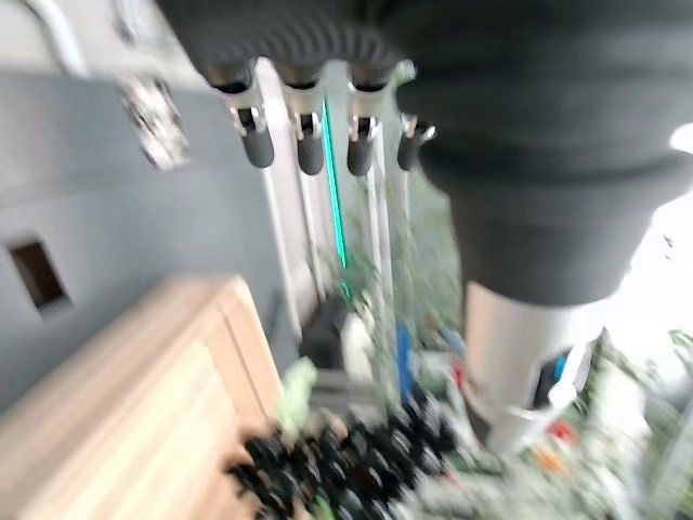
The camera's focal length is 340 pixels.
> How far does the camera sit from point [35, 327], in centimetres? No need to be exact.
Around 33 centimetres.
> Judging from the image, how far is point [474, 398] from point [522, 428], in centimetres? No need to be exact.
approx 2 centimetres
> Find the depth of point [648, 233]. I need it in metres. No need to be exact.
It's about 0.07 metres away.
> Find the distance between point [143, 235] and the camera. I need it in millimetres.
I'd estimate 463 millimetres.
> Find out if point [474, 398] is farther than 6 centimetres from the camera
Yes
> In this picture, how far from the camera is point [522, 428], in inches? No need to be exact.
About 5 inches.
